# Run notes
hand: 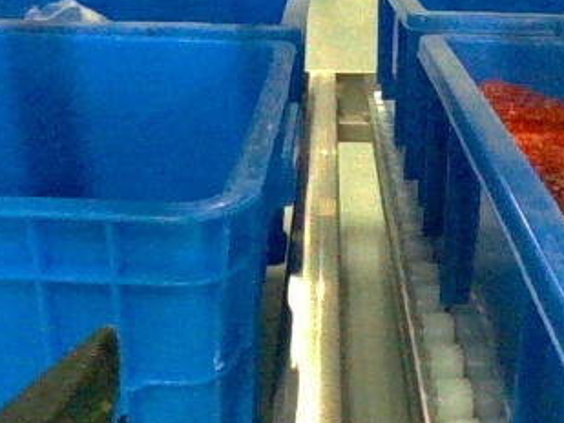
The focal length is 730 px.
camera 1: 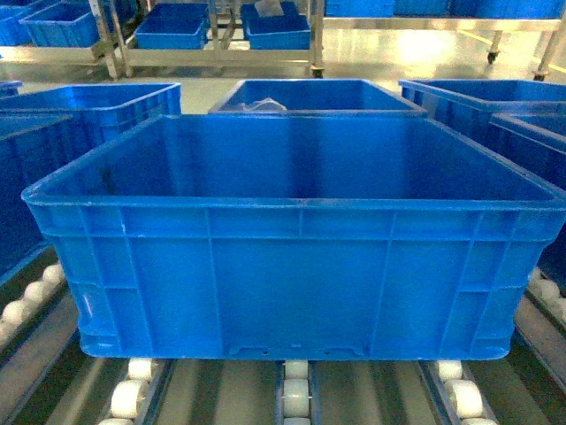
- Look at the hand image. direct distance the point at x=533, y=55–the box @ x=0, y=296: 17.3 inches
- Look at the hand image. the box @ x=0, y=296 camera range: 11.1 inches
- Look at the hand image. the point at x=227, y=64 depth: 22.2 inches
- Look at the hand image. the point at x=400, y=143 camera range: 29.6 inches
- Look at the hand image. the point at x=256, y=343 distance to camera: 13.4 inches
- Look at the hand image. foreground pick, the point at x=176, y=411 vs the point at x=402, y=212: the point at x=176, y=411
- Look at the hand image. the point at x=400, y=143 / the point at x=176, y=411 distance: 19.7 inches
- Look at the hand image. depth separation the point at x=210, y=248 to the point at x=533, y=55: 11.4 inches
